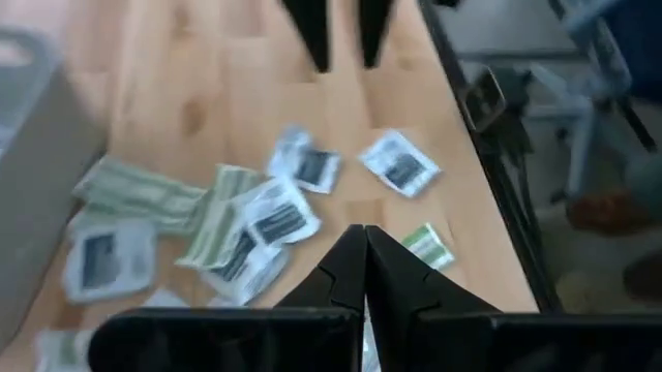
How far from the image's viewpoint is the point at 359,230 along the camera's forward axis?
0.335 feet

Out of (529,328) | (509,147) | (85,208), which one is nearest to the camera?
(529,328)

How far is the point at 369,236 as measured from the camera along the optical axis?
0.319 feet

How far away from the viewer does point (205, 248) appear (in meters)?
0.239

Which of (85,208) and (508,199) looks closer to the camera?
(85,208)

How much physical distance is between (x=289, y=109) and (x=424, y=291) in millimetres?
265

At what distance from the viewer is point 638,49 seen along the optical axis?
86.4 centimetres

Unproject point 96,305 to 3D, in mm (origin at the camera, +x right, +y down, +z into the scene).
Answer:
(-153, 76, 215)

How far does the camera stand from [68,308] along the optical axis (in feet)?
0.695

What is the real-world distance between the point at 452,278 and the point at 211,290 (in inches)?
6.99

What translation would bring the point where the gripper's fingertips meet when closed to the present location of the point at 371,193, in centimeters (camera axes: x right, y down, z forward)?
(2.2, -1.5, 17.0)

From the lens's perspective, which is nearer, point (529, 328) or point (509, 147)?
point (529, 328)

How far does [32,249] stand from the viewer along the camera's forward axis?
0.217 metres

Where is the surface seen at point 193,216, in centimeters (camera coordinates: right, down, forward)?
(-10.4, 2.1, 24.9)

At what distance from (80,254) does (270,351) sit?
0.252 meters

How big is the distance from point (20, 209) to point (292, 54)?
25.0 centimetres

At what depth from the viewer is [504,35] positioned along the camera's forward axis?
5.397 feet

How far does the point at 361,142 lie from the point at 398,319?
24.3cm

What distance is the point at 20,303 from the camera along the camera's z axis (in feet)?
0.683

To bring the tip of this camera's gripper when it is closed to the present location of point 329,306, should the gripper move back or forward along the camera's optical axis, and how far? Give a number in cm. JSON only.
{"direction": "back", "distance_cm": 5.0}

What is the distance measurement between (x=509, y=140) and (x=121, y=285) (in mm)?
320

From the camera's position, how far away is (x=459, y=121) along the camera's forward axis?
0.328m

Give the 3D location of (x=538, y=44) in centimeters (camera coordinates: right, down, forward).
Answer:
(101.9, -71.4, 164.6)

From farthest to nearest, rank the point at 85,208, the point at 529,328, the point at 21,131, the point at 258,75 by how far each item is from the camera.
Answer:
1. the point at 258,75
2. the point at 85,208
3. the point at 21,131
4. the point at 529,328

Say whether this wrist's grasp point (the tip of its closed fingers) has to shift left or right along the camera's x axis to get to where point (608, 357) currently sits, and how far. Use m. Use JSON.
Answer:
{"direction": "right", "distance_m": 0.020}

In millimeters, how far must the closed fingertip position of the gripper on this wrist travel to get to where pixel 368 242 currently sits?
18
